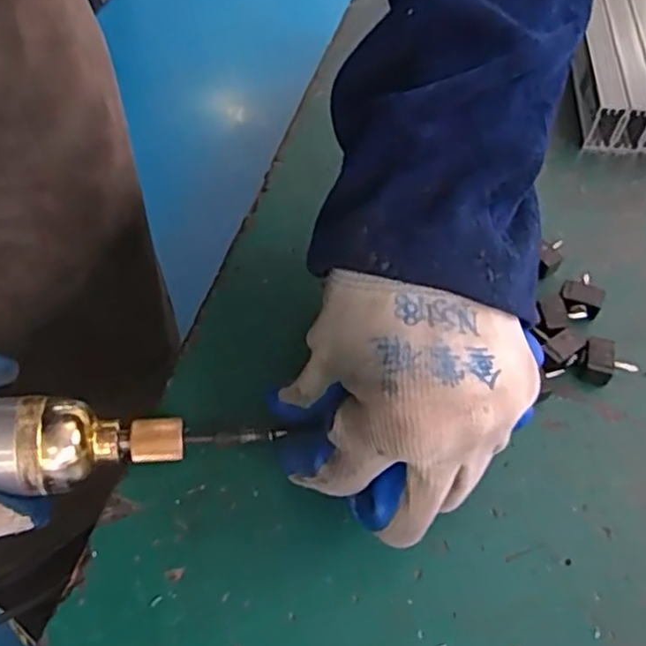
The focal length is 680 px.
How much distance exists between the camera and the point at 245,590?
0.846 ft

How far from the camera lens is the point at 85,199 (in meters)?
0.471

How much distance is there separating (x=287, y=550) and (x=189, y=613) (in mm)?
45

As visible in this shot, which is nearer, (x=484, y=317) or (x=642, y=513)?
(x=484, y=317)

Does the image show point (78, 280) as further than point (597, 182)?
Yes

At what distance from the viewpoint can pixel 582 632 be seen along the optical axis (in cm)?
25.6

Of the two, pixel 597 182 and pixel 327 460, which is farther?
pixel 597 182

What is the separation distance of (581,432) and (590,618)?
0.254 ft

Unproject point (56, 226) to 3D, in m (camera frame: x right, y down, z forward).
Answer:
(-0.189, -0.068, 0.468)

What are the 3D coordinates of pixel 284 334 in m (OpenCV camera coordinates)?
(-0.019, 0.006, 0.326)

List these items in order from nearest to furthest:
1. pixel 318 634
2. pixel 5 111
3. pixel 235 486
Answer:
pixel 318 634
pixel 235 486
pixel 5 111

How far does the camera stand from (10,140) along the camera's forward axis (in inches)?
15.35

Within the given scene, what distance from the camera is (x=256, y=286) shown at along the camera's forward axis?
34.6cm

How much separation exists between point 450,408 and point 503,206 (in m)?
0.074

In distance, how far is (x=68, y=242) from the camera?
48.1cm

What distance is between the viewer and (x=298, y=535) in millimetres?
271

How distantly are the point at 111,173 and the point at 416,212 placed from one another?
31.8cm

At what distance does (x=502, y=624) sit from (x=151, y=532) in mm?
140

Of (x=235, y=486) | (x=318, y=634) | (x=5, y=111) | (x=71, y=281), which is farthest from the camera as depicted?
(x=71, y=281)

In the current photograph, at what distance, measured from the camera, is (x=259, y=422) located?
29.3cm

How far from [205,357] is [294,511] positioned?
0.285 ft

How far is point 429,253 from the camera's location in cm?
22.3

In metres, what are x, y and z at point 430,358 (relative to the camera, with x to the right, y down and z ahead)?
(0.033, 0.012, 0.218)
